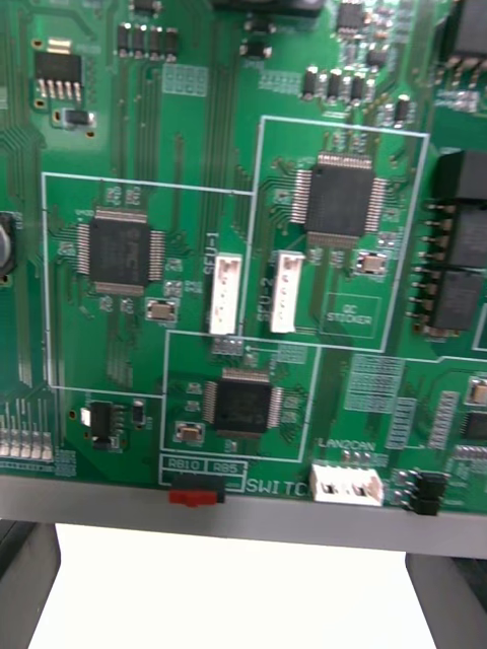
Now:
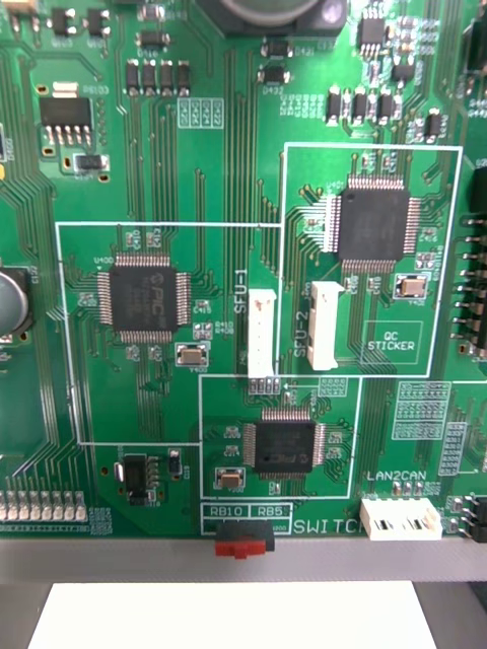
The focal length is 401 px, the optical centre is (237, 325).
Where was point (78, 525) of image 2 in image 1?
[44, 465]
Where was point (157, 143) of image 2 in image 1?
[143, 105]
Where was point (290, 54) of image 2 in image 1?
[273, 30]
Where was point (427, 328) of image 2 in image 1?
[384, 304]
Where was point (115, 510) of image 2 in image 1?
[79, 454]
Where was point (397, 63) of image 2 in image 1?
[372, 48]
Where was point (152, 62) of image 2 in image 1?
[143, 27]
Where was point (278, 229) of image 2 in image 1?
[250, 197]
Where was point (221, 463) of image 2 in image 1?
[182, 417]
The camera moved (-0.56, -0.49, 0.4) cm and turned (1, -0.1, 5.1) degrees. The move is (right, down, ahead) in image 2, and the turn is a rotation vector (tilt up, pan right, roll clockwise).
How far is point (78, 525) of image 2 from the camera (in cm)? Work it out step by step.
In image 1: (44, 465)
Lens distortion: small
Corrected for the turn = (44, 465) rotated by (-1, 0.1, -5.1) degrees = (57, 489)
Shift in y = 489 - 525 = -36 px
Pixels from centre = 489 - 325 = 164 px
Depth = (focal length × move down - pixels from centre × move ahead) / shift = (401 × (-0.49) - 164 × 0.4) / (-36) = (-196.49 - 65.6) / (-36) = -262.09 / (-36) = 7.3 cm
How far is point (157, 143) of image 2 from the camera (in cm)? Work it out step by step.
In image 1: (143, 105)
Lens distortion: small
Corrected for the turn = (143, 105) rotated by (-1, 0.1, -5.1) degrees = (126, 123)
Shift in x = 126 - 157 = -31 px
Pixels from centre = 126 - 237 = -111 px
Depth = (focal length × move right - pixels from centre × move ahead) / shift = (401 × (-0.56) - (-111) × 0.4) / (-31) = (-224.56 - (-44.4)) / (-31) = -180.16 / (-31) = 5.8 cm
